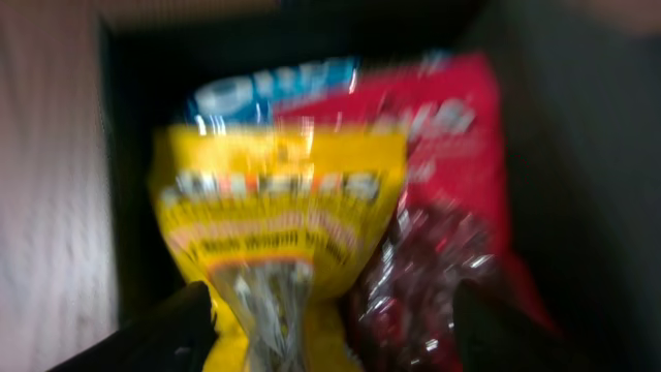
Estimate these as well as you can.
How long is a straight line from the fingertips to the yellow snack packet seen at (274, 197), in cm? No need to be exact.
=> 5 centimetres
